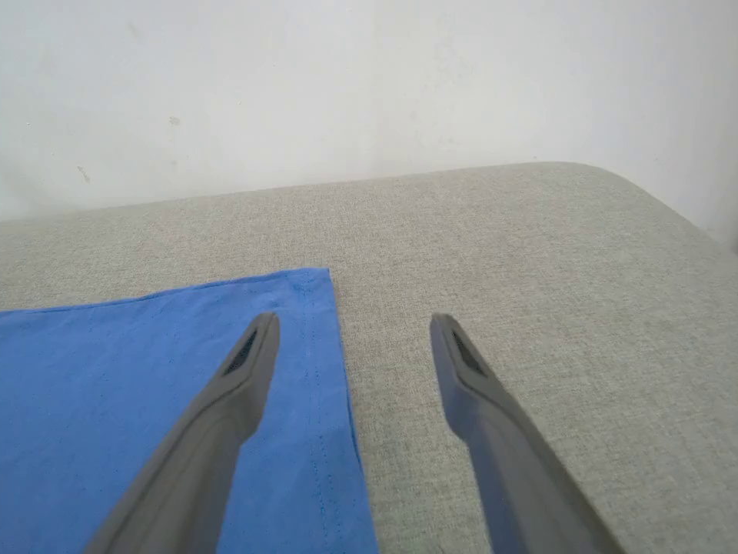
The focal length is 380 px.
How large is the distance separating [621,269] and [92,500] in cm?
30.9

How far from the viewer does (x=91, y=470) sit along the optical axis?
0.505 ft

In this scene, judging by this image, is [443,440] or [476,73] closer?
[443,440]

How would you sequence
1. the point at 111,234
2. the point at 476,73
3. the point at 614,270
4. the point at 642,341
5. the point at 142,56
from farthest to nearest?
the point at 476,73 → the point at 142,56 → the point at 111,234 → the point at 614,270 → the point at 642,341

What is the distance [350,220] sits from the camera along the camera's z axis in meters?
0.307

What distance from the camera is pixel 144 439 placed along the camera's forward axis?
0.163 m

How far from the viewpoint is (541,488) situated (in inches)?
2.44

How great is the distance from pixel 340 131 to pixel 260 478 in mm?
396

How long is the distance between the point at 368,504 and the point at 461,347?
0.296ft

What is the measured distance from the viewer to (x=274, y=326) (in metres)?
0.100

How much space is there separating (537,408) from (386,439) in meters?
0.070

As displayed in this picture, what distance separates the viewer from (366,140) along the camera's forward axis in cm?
46.8

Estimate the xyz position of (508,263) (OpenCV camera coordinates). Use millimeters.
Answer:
(92, -9, 255)

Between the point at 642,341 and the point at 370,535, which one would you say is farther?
the point at 642,341

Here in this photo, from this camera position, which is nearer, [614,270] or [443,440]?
[443,440]

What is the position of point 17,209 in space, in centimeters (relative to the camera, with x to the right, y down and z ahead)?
(-44.8, -8.6, 45.4)

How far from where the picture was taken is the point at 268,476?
0.153m

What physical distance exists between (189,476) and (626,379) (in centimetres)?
19.7

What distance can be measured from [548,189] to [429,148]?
185 millimetres

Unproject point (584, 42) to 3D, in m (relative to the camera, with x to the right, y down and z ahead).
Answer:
(0.242, -0.264, 0.425)

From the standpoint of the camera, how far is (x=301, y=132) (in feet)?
1.469

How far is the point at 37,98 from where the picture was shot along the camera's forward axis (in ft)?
1.228

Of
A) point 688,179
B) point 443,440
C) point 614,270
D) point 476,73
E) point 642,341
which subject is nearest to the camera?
point 443,440
